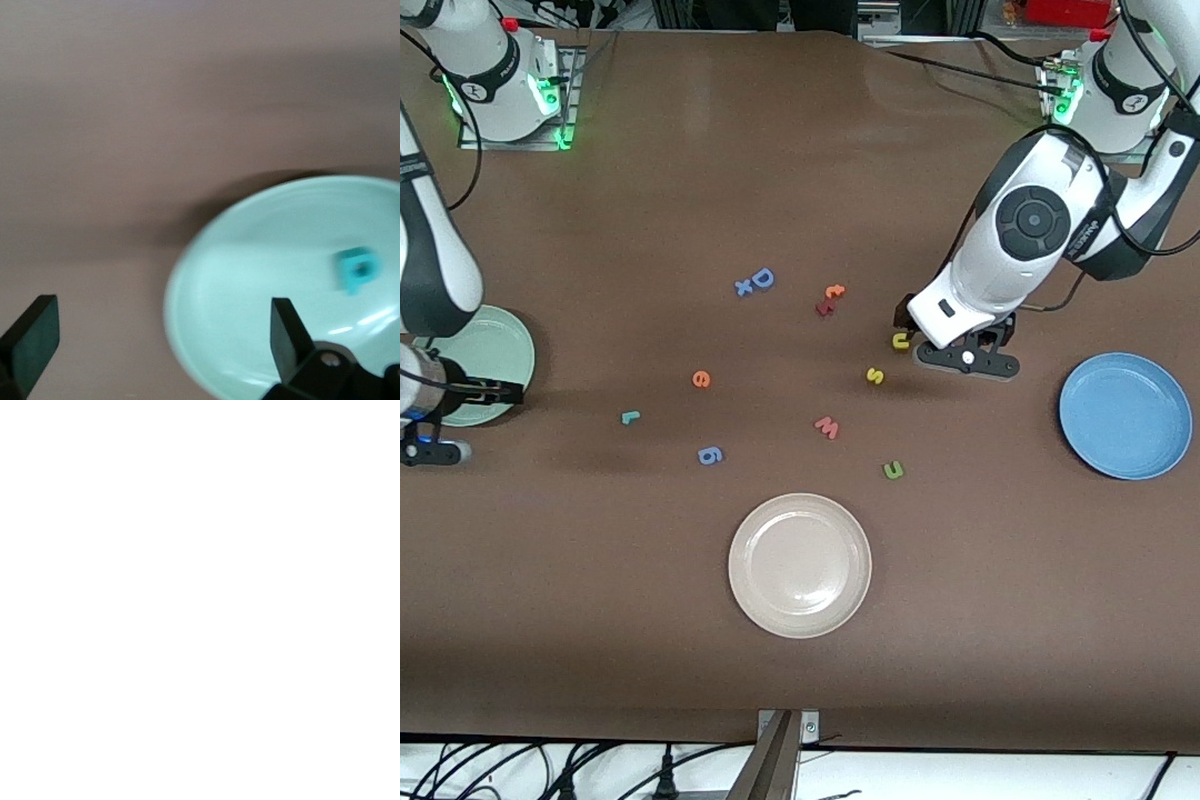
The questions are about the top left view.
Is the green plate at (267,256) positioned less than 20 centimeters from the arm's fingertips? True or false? true
